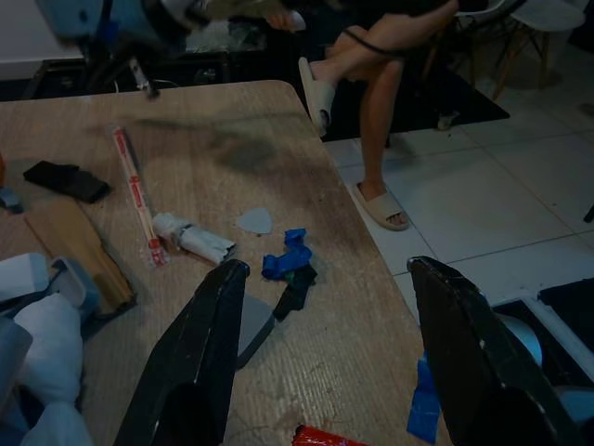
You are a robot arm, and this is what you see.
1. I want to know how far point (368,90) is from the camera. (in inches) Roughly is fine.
41 inches
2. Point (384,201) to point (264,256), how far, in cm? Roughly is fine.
95 centimetres
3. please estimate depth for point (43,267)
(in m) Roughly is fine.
0.26 metres
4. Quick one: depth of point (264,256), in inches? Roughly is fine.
12 inches
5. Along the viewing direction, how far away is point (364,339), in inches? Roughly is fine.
10 inches
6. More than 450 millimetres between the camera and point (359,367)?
no
